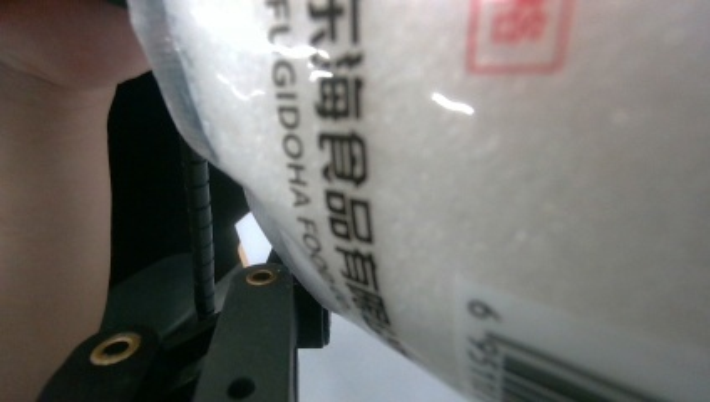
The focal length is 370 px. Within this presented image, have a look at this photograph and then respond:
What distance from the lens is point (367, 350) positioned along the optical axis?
0.242 metres

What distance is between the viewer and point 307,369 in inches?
10.10

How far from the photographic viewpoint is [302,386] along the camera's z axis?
9.84 inches

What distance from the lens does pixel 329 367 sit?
0.814ft

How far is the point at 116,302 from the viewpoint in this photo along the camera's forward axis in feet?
0.847

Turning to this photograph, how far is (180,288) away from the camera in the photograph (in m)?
0.259

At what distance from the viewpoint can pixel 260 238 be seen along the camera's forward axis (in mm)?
392

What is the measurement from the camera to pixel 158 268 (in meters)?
0.283
